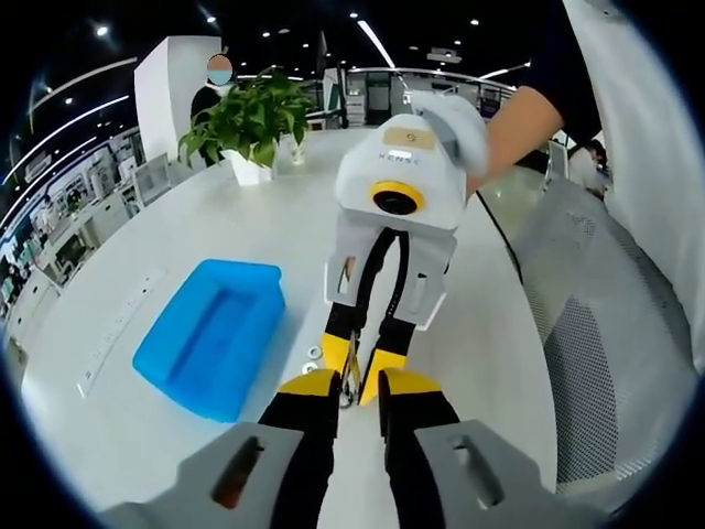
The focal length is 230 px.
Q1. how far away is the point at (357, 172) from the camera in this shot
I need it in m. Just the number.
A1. 0.103

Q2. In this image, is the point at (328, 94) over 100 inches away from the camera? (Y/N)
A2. N

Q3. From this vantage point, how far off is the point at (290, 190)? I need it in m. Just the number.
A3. 0.547

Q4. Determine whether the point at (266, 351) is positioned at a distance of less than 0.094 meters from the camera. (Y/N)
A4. N

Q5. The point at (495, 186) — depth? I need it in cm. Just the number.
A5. 275.7

